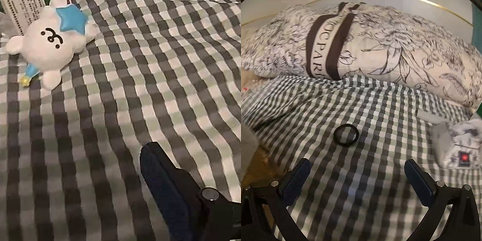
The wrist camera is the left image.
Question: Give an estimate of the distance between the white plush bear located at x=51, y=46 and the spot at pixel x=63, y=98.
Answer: Around 41 millimeters.

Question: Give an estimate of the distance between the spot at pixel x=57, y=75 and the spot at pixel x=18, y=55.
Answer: Around 54 millimeters.

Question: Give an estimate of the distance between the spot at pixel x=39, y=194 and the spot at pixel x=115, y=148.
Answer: Around 56 millimeters.

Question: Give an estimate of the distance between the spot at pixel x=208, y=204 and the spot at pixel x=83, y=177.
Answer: Around 89 millimeters.

